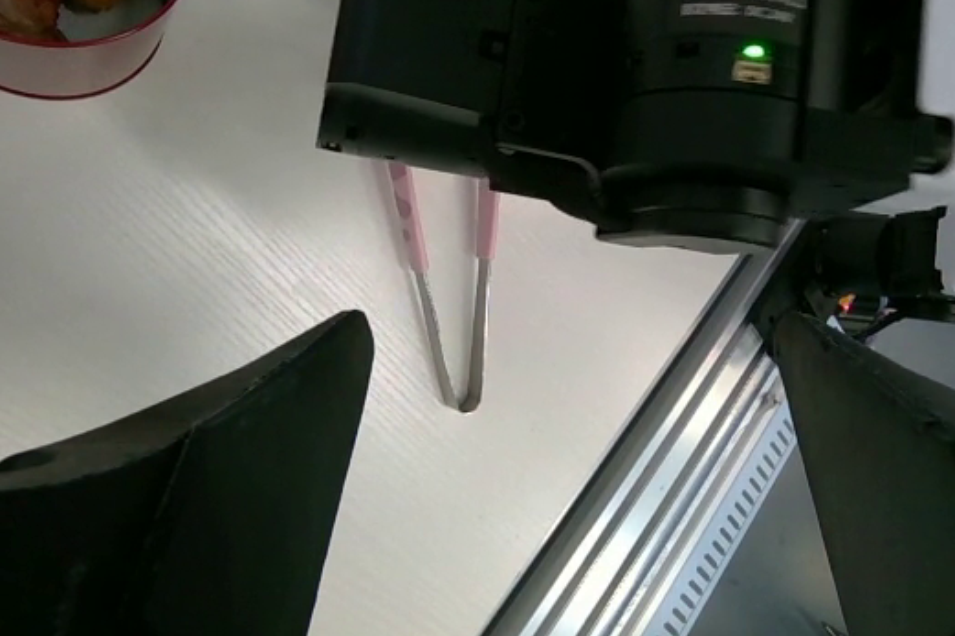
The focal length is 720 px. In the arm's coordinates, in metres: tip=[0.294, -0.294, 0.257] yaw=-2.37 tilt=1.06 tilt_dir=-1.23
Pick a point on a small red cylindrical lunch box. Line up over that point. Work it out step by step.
Small red cylindrical lunch box: pixel (99, 68)
Where the gripper would land: (277, 293)
Offset right in the picture ≈ -0.077 m
Offset up in the picture ≈ 0.085 m
Picture right, in the arm's axes = (cos(yaw), sin(yaw)) = (cos(-2.37), sin(-2.37)) = (-0.717, -0.697)
Picture up, in the arm's axes = (-sin(yaw), cos(yaw)) = (0.697, -0.717)
Move = offset right * picture right + offset up * picture up = -0.077 * (-0.717, -0.697) + 0.085 * (0.697, -0.717) = (0.114, -0.007) m
Target = tip + move = (0.294, -0.294) + (0.114, -0.007) = (0.408, -0.301) m
Length of the move = sqrt(0.114^2 + (-0.007)^2) = 0.114 m
Lined up before moving (within 0.02 m)? 0.114 >= 0.02, so no
